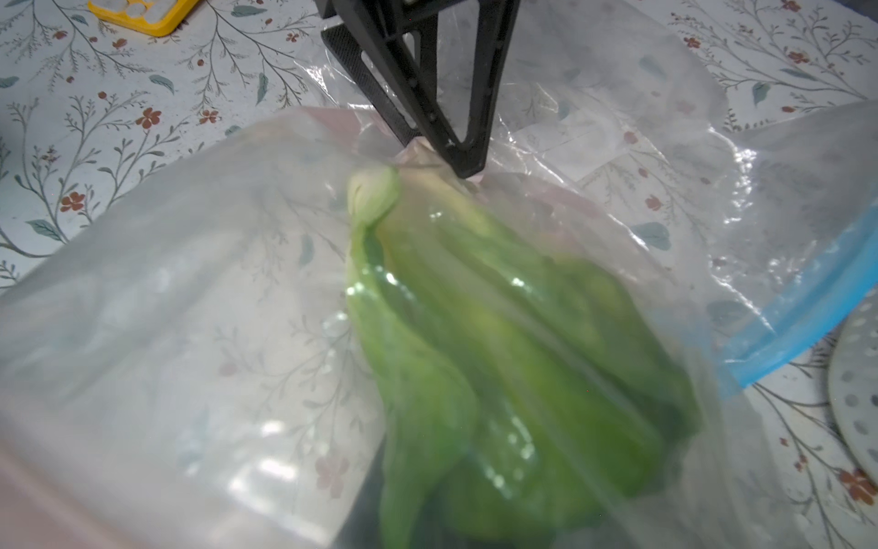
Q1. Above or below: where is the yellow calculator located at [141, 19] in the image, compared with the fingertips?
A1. above

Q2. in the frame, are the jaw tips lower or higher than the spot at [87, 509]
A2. higher

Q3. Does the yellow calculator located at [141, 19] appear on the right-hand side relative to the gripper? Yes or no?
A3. no

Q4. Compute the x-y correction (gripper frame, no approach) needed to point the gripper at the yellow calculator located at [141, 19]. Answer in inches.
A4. left 9.9 / up 5.9

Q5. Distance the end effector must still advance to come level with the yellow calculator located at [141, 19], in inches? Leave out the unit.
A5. 10.5

